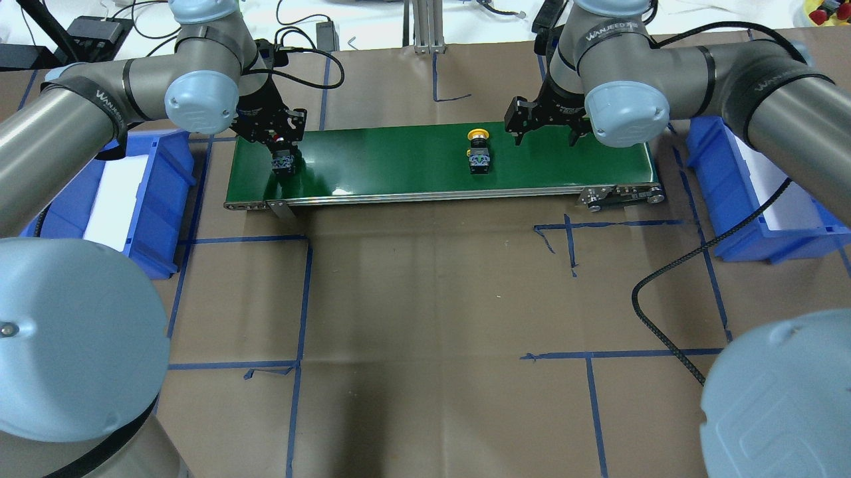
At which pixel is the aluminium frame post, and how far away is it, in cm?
(428, 20), 98.6 cm
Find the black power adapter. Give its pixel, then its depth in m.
(328, 39), 1.208 m
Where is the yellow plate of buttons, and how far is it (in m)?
(821, 12), 1.125 m
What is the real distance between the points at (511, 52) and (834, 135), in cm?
78.5
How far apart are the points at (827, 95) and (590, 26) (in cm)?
22.5
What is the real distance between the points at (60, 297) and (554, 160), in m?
0.771
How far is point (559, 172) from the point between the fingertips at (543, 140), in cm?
8.3
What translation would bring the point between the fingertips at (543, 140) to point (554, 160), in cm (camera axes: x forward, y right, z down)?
7.2, 3.9, 2.2
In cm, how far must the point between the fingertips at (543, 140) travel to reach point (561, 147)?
9.3
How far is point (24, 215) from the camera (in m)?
0.410
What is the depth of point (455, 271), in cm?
85.1
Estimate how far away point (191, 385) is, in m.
0.794
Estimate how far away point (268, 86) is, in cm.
71.1
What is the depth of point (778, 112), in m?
0.407
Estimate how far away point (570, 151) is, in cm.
86.1
